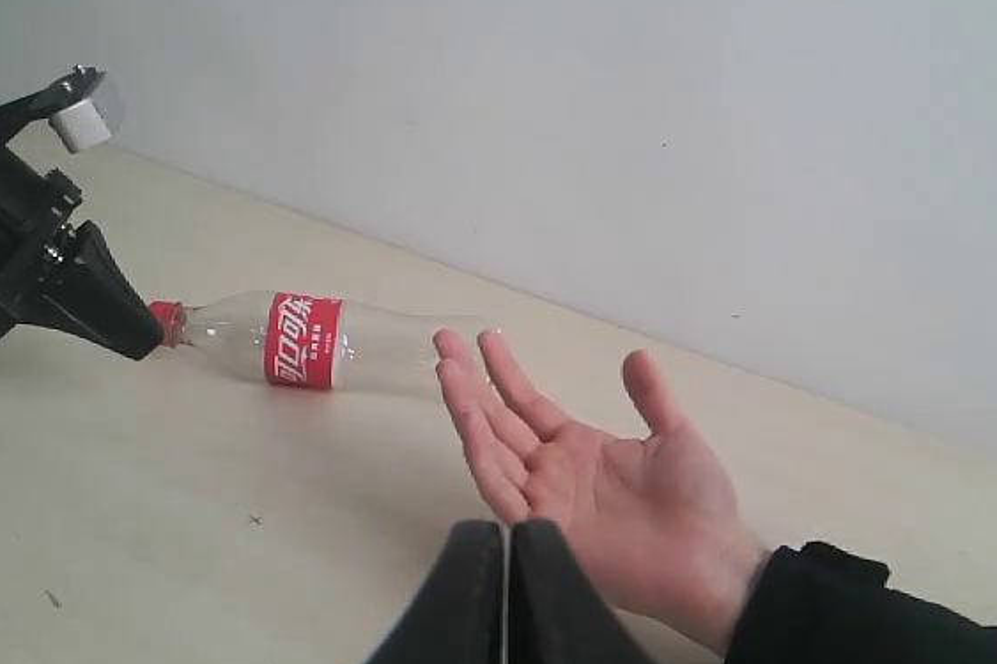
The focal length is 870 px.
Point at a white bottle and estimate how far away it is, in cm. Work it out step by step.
Pixel: (278, 339)
Endpoints: (307, 386), (318, 298)
Size in pixels = sqrt((318 - 307)**2 + (386 - 298)**2) = 89 px
Actual size ~ 6.1 cm
Distance from the camera = focal length * actual size / size in pixels = 870 * 6.1 / 89 = 59.6 cm
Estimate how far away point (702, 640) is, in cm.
34.7
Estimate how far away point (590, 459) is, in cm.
38.9
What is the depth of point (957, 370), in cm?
66.6
